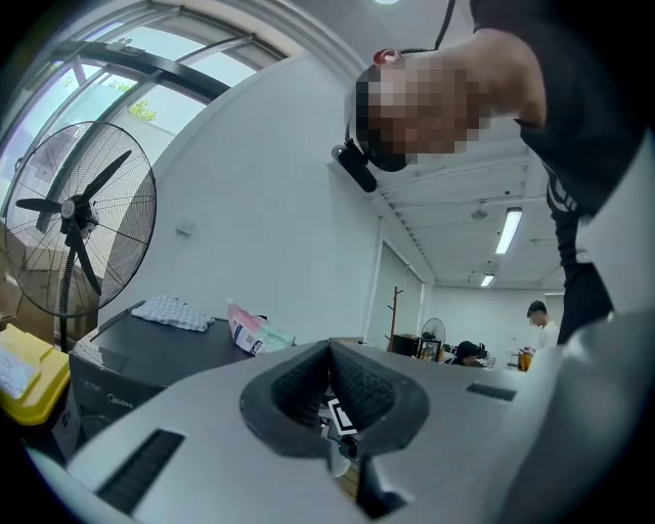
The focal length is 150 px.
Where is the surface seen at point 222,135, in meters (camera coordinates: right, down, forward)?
(-0.829, -0.995, 0.865)

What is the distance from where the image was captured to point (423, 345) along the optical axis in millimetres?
2665

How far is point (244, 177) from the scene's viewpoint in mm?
1021

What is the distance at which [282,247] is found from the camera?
49.63 inches

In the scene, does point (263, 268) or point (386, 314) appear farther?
point (386, 314)

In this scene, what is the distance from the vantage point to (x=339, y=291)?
1.72 meters

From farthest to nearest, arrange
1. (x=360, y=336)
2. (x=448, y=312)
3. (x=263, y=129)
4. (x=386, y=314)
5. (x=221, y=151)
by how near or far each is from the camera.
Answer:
(x=448, y=312) > (x=386, y=314) > (x=360, y=336) > (x=263, y=129) > (x=221, y=151)

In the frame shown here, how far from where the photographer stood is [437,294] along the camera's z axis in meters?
4.72

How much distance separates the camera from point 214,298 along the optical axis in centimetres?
88.9

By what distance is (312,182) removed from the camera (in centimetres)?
148.1

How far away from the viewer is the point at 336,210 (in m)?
1.71

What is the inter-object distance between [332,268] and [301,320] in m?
0.62

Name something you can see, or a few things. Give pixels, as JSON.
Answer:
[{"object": "standing fan", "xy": [77, 214]}, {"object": "towel", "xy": [173, 313]}, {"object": "machine", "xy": [134, 359]}]

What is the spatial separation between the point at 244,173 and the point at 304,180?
1.921 feet

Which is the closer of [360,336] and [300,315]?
[300,315]

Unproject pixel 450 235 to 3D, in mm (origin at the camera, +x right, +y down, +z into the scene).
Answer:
(2582, -555, 2740)

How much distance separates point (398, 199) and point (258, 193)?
2.17 metres

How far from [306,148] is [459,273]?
5.59 m
